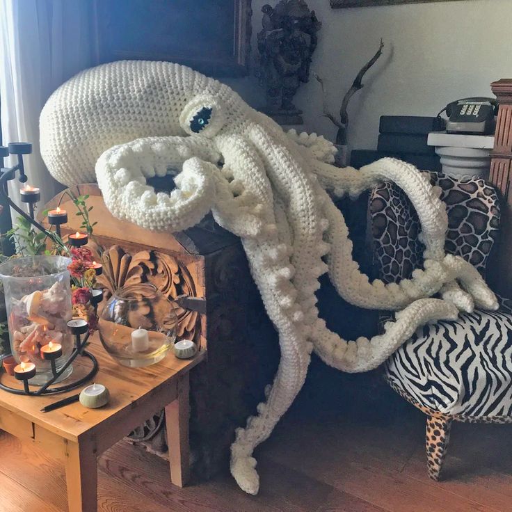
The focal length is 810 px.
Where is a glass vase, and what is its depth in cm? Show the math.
Position in the image: (138, 325)
Endpoints: (127, 366), (149, 284)
Size in the image = sqrt((149 - 127)**2 + (366 - 284)**2) = 85 px
Physical size ~ 22.3 cm
Depth = focal length * physical size / size in the image = 810 * 22.3 / 85 = 212.5 cm
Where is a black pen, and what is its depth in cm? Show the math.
Position in the image: (60, 403)
Endpoints: (41, 411), (79, 396)
Size in the image = sqrt((79 - 41)**2 + (411 - 396)**2) = 41 px
Physical size ~ 10.0 cm
Depth = focal length * physical size / size in the image = 810 * 10.0 / 41 = 197.6 cm
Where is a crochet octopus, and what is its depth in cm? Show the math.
Position in the image: (252, 211)
Endpoints: (72, 78), (412, 332)
Size in the image = sqrt((412 - 72)**2 + (332 - 78)**2) = 424 px
Physical size ~ 120.1 cm
Depth = focal length * physical size / size in the image = 810 * 120.1 / 424 = 229.4 cm
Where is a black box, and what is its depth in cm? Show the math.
Position in the image: (410, 124)
Endpoints: (379, 124), (444, 124)
Size in the image = 444 - 379 = 65 px
Physical size ~ 23.8 cm
Depth = focal length * physical size / size in the image = 810 * 23.8 / 65 = 296.6 cm
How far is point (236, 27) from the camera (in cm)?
309.0
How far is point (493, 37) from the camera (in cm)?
290.1
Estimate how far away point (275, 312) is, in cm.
227.5
